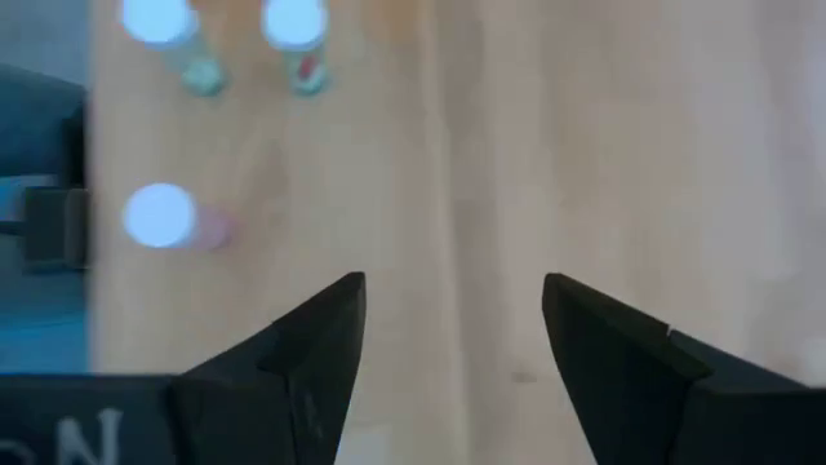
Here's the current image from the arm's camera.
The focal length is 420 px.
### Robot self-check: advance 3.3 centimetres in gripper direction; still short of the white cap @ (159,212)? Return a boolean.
true

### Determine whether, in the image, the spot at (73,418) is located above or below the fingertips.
below

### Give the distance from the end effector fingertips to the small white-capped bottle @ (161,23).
172 millimetres

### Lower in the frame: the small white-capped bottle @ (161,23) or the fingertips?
the fingertips

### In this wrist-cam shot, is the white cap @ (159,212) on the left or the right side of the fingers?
left

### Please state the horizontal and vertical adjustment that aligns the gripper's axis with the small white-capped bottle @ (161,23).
119 millimetres left; 76 millimetres up

